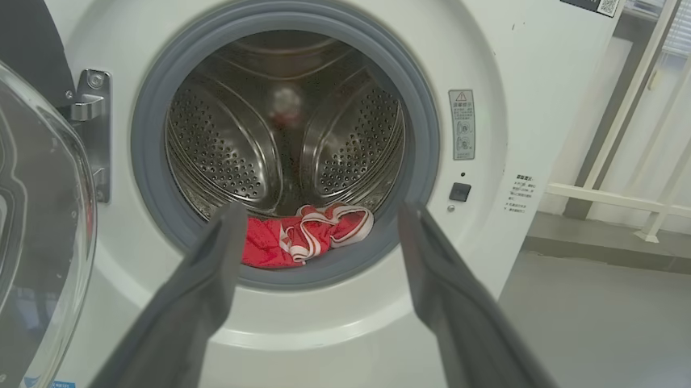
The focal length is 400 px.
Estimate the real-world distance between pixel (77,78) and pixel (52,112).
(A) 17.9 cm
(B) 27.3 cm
A
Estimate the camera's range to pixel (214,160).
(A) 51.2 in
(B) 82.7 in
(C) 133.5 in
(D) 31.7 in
D
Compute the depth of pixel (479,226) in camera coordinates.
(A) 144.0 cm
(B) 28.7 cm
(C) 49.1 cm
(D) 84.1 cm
C
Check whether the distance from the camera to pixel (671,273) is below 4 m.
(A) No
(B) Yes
B
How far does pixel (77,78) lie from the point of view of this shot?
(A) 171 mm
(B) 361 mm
B
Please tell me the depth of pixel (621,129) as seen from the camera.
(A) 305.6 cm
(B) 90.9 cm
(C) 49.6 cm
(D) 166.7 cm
D
